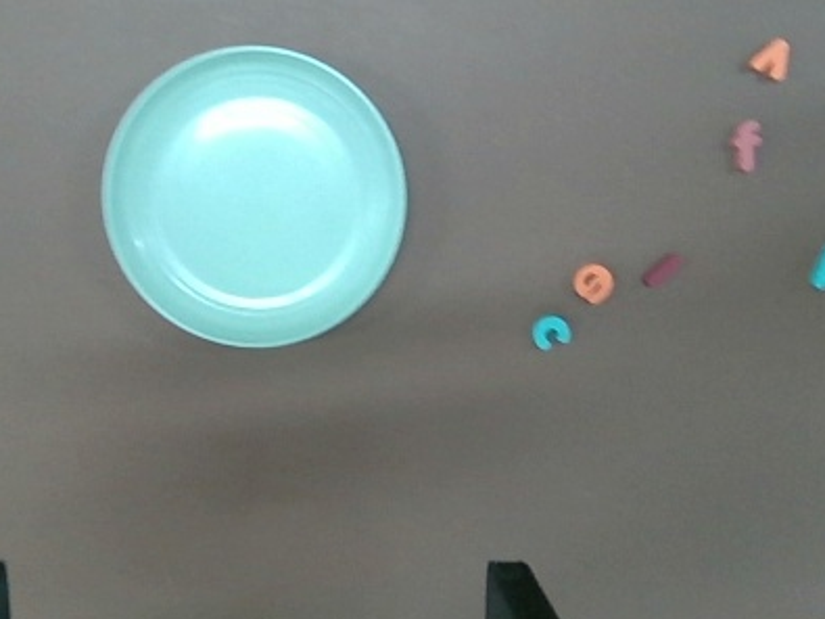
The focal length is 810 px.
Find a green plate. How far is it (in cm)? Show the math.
Pixel: (253, 195)
Edges: (101, 197), (408, 197)
Apparent span = 408 − 101 = 307 px
Actual span ≈ 20.1 cm
Depth = focal length × actual span / apparent span = 810 × 20.1 / 307 = 53.0 cm
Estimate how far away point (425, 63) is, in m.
0.539
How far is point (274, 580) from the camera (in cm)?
59.7
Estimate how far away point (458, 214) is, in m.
0.555
